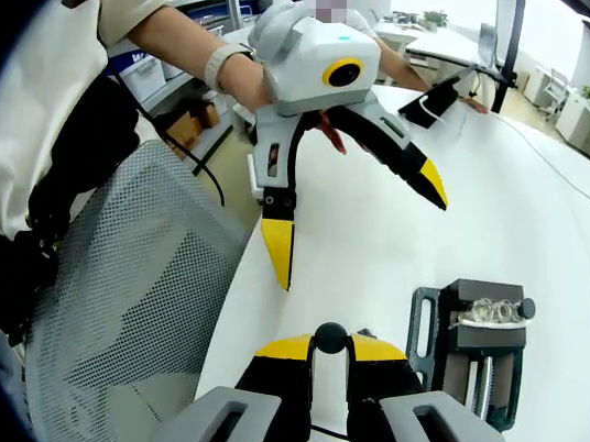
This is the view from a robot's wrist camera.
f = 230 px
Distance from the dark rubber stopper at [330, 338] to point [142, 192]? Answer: around 20.4 centimeters
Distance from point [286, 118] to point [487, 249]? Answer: around 26.1 centimeters
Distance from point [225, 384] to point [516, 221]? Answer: around 40.8 centimeters
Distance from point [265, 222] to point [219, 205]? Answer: around 11.4 centimeters
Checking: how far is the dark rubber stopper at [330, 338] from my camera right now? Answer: around 11.6 centimeters
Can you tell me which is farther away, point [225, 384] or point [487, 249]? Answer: point [487, 249]
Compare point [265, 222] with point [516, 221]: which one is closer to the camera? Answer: point [265, 222]
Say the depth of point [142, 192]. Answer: around 19.0 centimeters
